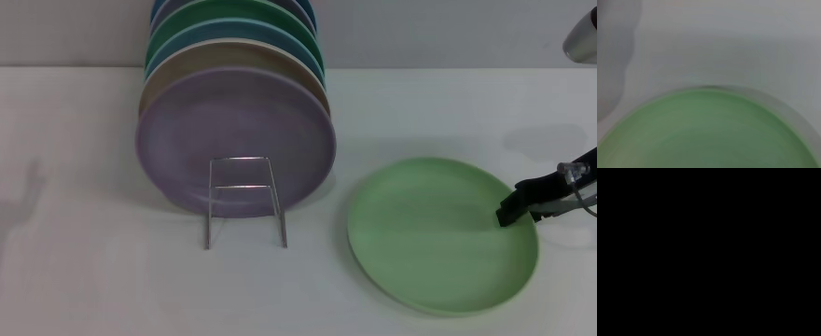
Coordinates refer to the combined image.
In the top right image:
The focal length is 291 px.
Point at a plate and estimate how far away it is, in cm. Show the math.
Pixel: (710, 150)
Edges: (598, 144), (820, 144)
Size in the image = 820 - 598 = 222 px
Actual size ≈ 17.9 cm
Distance from the camera = focal length × actual size / size in the image = 291 × 17.9 / 222 = 23.5 cm
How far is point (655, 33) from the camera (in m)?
0.278
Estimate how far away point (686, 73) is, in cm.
25.6
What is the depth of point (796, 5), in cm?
24.8
